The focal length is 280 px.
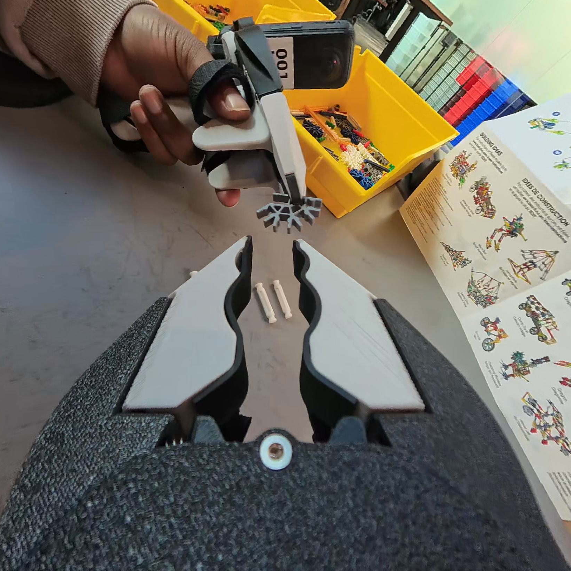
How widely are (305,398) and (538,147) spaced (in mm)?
380

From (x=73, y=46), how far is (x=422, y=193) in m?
0.401

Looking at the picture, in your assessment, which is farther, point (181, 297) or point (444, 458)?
point (181, 297)

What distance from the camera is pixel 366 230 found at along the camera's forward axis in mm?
357

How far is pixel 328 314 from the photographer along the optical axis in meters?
0.090

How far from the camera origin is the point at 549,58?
3.168 meters

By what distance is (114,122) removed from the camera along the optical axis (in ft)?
0.640

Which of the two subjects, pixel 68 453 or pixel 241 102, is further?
pixel 241 102

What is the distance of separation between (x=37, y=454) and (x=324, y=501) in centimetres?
5.6

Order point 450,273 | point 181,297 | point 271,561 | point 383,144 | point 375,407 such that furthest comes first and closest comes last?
point 383,144 → point 450,273 → point 181,297 → point 375,407 → point 271,561

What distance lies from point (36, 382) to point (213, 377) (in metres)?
0.122

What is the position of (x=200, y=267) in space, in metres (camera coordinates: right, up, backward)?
(-0.064, 0.014, -0.210)

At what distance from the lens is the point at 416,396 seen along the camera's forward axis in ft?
0.224

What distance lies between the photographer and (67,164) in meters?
0.196

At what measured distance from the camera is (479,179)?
0.327m

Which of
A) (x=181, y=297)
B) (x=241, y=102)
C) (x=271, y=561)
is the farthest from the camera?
(x=241, y=102)

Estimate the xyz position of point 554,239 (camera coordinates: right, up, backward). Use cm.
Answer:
(25.5, 4.5, -27.4)

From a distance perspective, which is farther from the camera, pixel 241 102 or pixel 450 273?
pixel 450 273

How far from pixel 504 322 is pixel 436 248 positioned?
0.384 feet

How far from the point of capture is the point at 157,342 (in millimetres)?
79

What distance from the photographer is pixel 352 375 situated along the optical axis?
7.2 cm

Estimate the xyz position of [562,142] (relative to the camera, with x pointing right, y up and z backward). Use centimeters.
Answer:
(28.3, 14.6, -29.0)

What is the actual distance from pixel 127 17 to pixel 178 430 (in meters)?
0.243
